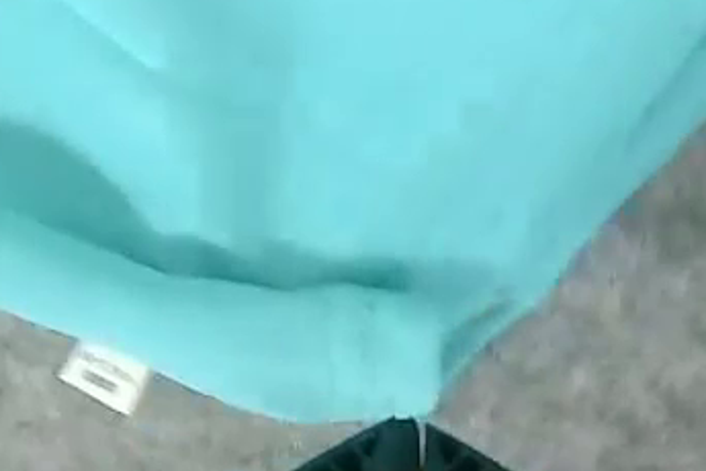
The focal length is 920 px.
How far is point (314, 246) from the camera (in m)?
0.163
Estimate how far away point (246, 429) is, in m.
0.190
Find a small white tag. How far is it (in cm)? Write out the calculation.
Position in the image: (105, 377)
Opposite edges: (67, 357), (142, 394)
Apparent size = sqrt((142 - 67)^2 + (394 - 357)^2) = 84 px
True size: about 1.7 cm
Distance = focal length * true size / apparent size = 920 * 1.7 / 84 = 18.6 cm
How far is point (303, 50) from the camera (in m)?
0.143
